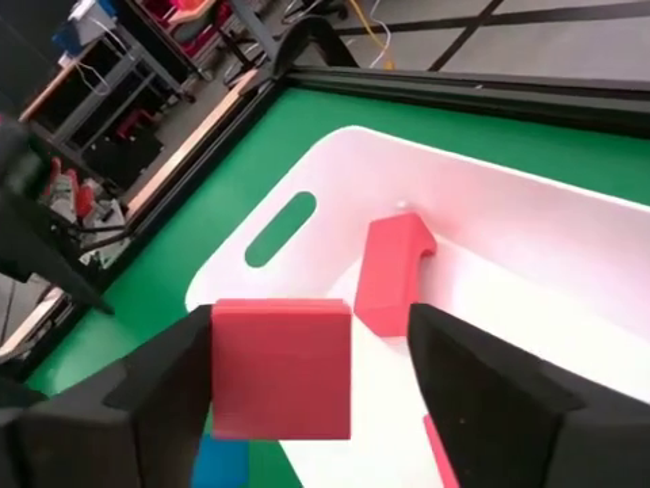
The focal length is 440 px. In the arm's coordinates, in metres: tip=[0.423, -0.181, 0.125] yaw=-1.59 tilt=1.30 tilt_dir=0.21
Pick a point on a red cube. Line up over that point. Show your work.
Red cube: at (280, 369)
Where the gripper would land: (491, 473)
Offset right in the image ≈ -0.004 m
Offset up in the image ≈ -0.016 m (measured parallel to the ground, though from here the point appears above the landing spot)
Image right, in the arm's axes = (cos(yaw), sin(yaw)) = (cos(-1.59), sin(-1.59)) = (-0.019, -1.000)
Image up, in the arm's axes = (-sin(yaw), cos(yaw)) = (1.000, -0.019)
Move = offset right · image right + offset up · image up = -0.004 · (-0.019, -1.000) + (-0.016) · (1.000, -0.019) = (-0.016, 0.004) m
Target = tip + move = (0.423, -0.181) + (-0.016, 0.004) = (0.407, -0.177) m
Distance to move = √((-0.016)² + 0.004²) = 0.016 m
Lined up to begin with (within 0.02 m)? 0.016 < 0.02, so yes
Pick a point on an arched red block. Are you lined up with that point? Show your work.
Arched red block: at (392, 275)
Where the gripper would land: (491, 473)
Offset right in the image ≈ -0.006 m
Offset up in the image ≈ 0.085 m
Image right, in the arm's axes = (cos(yaw), sin(yaw)) = (cos(-1.59), sin(-1.59)) = (-0.019, -1.000)
Image up, in the arm's axes = (-sin(yaw), cos(yaw)) = (1.000, -0.019)
Move = offset right · image right + offset up · image up = -0.006 · (-0.019, -1.000) + 0.085 · (1.000, -0.019) = (0.085, 0.004) m
Target = tip + move = (0.423, -0.181) + (0.085, 0.004) = (0.508, -0.177) m
Distance to move = √(0.085² + 0.004²) = 0.085 m
Lined up (within 0.02 m)? 0.085 ≥ 0.02, so no
